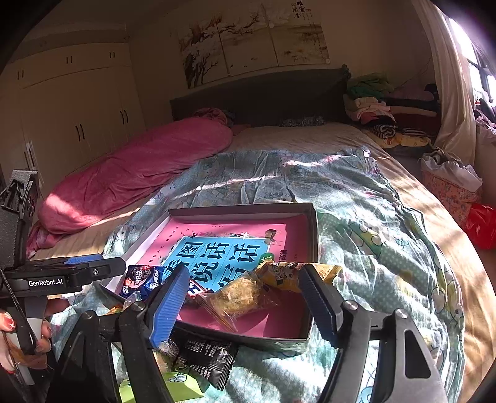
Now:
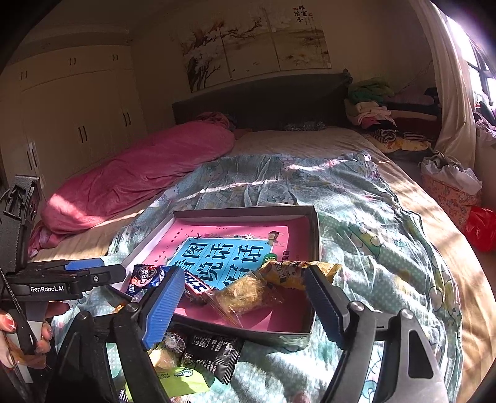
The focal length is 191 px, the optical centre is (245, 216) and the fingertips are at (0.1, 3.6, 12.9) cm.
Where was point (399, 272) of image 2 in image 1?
[401, 273]
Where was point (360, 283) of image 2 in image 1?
[361, 285]
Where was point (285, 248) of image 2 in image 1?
[282, 247]
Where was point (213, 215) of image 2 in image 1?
[209, 213]
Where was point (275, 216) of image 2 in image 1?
[272, 214]
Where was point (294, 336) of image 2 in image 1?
[291, 342]
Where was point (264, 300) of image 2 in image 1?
[259, 303]
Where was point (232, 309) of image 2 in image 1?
[226, 312]
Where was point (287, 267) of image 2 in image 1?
[284, 268]
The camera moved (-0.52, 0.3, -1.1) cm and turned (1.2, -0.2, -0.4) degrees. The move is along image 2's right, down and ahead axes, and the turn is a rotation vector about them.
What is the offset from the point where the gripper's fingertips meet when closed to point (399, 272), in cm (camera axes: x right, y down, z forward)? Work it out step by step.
Match in image 1: (401, 273)
Lens distortion: too large to triangulate
Estimated depth ≈ 18.0 cm
Right of the camera ≈ 20.1 cm
Down from the camera ≈ 7.3 cm
From the fingertips = (right, down, depth) − fingertips = (20.1, 7.3, 18.0) − (0.1, 3.6, 12.9) = (20.0, 3.7, 5.1) cm
Would closing now pinch that exact spot? no
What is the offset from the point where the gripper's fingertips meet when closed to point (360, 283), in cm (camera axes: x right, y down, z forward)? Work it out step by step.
Match in image 1: (361, 285)
Lens distortion: too large to triangulate
Estimated depth ≈ 18.9 cm
Right of the camera ≈ 13.8 cm
Down from the camera ≈ 8.1 cm
From the fingertips = (right, down, depth) − fingertips = (13.8, 8.1, 18.9) − (0.1, 3.6, 12.9) = (13.7, 4.5, 6.0) cm
Would closing now pinch that exact spot? no
